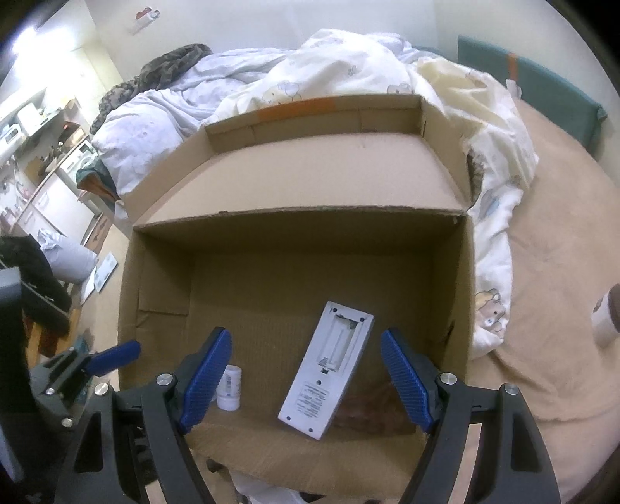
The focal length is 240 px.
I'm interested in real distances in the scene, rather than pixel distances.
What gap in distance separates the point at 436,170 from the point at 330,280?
5.43 inches

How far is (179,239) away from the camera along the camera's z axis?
0.21m

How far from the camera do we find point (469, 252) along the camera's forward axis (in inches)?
4.29

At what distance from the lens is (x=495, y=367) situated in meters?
0.18

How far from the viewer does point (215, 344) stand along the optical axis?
95mm

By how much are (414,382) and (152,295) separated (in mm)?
250

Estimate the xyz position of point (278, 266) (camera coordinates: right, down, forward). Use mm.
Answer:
(-32, -2, 247)

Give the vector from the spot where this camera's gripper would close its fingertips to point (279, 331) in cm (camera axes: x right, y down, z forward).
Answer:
(-3.1, 2.6, 10.3)

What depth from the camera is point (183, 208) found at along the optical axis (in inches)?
6.97

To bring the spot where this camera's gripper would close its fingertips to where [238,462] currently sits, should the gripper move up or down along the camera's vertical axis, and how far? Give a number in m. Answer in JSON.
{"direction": "down", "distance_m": 0.106}

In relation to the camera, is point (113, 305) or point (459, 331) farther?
point (113, 305)

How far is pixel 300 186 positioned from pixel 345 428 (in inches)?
8.53

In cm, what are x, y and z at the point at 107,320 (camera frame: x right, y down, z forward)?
(-116.6, 29.4, 99.1)

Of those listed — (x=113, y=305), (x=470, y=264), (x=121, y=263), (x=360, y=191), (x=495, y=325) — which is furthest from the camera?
(x=121, y=263)

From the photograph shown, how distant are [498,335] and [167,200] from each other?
0.36m

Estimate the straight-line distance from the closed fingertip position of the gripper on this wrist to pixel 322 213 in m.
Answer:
0.07

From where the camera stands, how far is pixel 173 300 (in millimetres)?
247

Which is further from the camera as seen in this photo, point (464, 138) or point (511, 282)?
point (511, 282)

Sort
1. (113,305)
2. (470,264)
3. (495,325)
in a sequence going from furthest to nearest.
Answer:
(113,305)
(495,325)
(470,264)

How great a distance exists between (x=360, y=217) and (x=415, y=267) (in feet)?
0.33

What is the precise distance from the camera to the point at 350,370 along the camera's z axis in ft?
0.60

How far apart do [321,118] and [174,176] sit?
19.0 cm

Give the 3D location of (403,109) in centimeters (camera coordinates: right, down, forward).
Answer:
(10.7, -18.0, 21.0)

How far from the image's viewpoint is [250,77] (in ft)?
1.77

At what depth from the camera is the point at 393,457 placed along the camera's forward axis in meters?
0.14

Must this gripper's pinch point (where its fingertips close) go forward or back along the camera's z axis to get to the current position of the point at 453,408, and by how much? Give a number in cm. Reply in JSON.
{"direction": "back", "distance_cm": 7.4}
